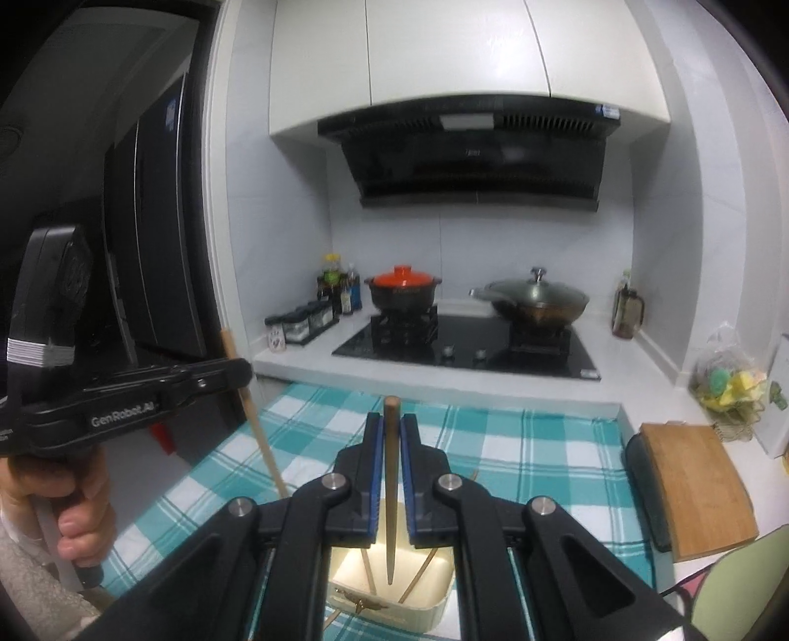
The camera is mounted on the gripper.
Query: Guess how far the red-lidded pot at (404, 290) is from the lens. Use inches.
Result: 35.0 in
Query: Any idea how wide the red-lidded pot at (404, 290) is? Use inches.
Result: 8.0 in
